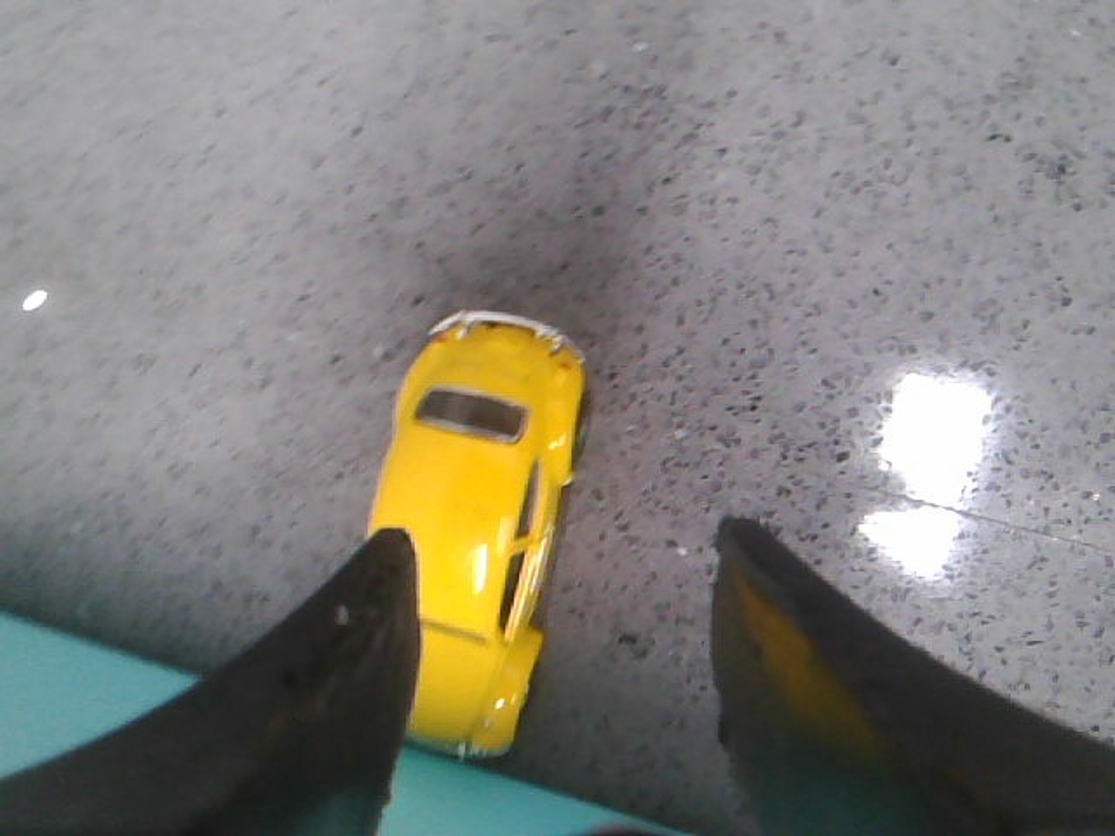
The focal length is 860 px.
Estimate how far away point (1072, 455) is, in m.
0.199
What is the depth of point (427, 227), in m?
0.231
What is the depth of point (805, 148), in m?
0.210
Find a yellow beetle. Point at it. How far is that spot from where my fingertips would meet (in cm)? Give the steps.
Where the fingertips would meet: at (555, 627), depth ≈ 11.6 cm
Yellow beetle: at (493, 396), depth ≈ 20.0 cm
Forward = object depth − fingertip depth = 20.0 − 11.6 = 8.4 cm
Right of the fingertips ≈ -1.5 cm
Down from the fingertips ≈ -3.0 cm
Straight-line distance = √(forward² + right² + down²) = √(8.4² + (-1.5)² + (-3.0)²) = 9.0 cm
